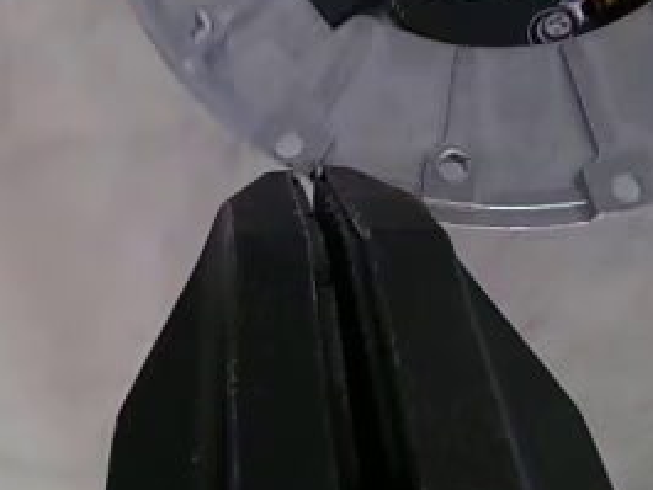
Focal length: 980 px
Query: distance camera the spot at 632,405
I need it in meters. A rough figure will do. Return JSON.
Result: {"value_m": 0.14}
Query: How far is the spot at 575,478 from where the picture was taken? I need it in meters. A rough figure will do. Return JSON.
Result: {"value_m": 0.07}
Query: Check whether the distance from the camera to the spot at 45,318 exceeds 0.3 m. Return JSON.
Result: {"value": false}
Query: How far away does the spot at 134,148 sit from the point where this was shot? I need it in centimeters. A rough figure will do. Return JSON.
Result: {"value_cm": 15}
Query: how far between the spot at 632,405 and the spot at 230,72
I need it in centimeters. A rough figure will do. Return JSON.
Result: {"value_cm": 7}
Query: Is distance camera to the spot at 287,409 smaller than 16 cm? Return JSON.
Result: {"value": true}
